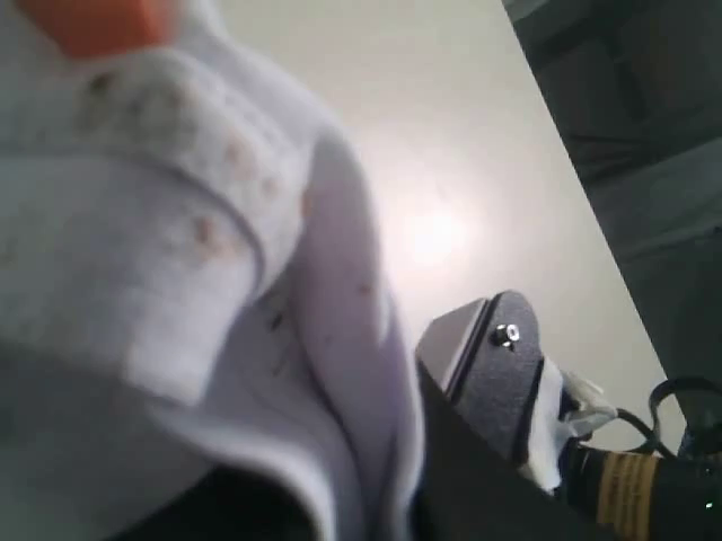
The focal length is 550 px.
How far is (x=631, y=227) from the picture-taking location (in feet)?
6.04

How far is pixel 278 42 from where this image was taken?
378 millimetres

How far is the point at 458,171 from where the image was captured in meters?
0.49

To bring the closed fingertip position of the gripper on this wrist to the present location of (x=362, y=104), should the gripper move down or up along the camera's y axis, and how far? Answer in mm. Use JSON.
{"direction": "up", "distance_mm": 140}

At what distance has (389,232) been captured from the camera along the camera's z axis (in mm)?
399

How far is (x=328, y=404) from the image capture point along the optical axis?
9.1 centimetres

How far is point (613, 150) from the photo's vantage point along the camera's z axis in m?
2.07

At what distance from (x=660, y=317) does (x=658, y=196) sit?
0.46 meters

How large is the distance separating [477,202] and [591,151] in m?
1.82

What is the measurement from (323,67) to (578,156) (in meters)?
1.95

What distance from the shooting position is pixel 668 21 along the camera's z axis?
6.388ft

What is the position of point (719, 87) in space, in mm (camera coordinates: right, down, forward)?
(1213, -533, 1887)

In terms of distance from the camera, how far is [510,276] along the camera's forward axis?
0.50 metres

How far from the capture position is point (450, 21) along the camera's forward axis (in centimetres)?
57.4

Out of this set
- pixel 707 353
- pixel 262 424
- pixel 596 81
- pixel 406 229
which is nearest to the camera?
pixel 262 424

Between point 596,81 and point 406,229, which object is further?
point 596,81

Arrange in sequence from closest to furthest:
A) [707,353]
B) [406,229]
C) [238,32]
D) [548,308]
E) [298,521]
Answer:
1. [298,521]
2. [238,32]
3. [406,229]
4. [548,308]
5. [707,353]

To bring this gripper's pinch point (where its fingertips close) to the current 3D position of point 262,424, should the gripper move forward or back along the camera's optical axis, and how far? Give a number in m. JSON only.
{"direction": "back", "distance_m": 0.036}

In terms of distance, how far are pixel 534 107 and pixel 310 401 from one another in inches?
25.27

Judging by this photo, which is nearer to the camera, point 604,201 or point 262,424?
point 262,424

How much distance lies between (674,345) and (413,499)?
1.69 m

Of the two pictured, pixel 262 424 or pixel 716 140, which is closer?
pixel 262 424

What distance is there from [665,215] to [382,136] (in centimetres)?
165.8

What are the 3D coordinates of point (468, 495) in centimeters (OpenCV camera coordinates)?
(1.3, 3.0, 6.8)

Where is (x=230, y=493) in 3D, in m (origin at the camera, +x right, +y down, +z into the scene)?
(-0.016, 0.030, 0.068)

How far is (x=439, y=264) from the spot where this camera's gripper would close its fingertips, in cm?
31.8

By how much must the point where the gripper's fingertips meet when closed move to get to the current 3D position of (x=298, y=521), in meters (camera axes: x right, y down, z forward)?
(-0.008, -0.001, -0.058)
